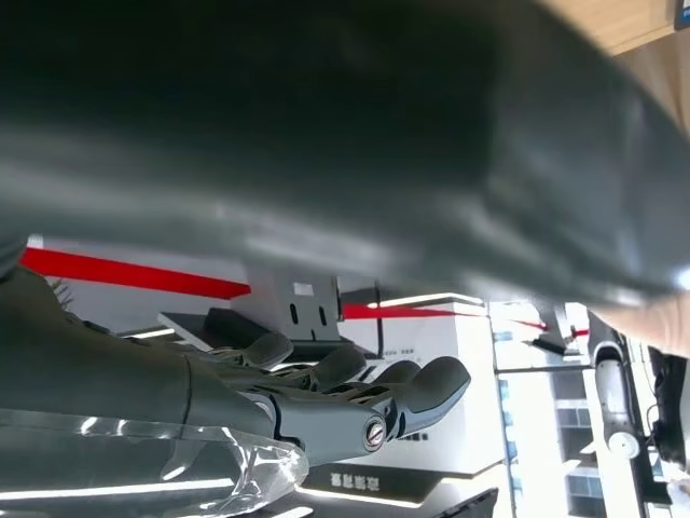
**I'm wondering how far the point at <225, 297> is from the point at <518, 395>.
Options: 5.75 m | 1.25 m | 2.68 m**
5.75 m

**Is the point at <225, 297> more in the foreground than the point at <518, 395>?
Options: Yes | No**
Yes

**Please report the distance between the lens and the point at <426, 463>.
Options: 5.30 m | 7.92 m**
5.30 m

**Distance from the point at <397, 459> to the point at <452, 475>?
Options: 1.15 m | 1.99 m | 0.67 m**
0.67 m

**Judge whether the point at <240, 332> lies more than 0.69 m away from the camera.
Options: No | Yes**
Yes

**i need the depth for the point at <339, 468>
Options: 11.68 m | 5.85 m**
5.85 m

